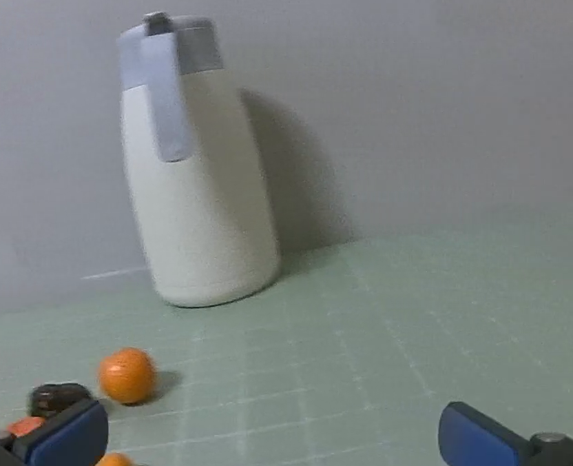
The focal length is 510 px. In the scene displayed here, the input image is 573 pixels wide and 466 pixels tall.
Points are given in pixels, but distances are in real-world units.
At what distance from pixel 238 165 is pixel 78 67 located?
0.24 meters

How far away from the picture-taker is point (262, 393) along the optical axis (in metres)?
0.31

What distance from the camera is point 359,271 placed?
48.0 cm

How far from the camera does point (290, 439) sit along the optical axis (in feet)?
0.85

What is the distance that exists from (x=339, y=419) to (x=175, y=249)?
23.6 centimetres

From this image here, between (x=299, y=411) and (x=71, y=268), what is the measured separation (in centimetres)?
39.8

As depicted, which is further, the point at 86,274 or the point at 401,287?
the point at 86,274

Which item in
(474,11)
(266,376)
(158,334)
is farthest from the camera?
(474,11)

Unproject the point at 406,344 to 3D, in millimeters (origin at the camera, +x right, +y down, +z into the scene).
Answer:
(81, 73, 331)

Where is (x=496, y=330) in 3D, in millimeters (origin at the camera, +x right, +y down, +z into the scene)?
(143, 63, 324)

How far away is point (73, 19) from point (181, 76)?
0.21 meters

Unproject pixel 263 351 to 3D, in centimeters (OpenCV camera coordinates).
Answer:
(-1.6, 8.5, 36.1)

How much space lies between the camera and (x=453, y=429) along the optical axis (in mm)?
116

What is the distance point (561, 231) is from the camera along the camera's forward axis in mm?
482

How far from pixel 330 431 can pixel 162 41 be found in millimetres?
308

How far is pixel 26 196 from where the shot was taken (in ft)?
1.81

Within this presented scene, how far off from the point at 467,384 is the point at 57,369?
1.038 ft

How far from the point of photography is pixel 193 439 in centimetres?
27.1

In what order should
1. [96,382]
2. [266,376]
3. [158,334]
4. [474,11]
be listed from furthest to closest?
1. [474,11]
2. [158,334]
3. [96,382]
4. [266,376]

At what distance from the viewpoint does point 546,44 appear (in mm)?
535

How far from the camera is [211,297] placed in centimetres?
45.2

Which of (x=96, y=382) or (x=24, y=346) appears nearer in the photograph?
(x=96, y=382)

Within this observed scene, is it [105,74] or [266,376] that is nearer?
[266,376]
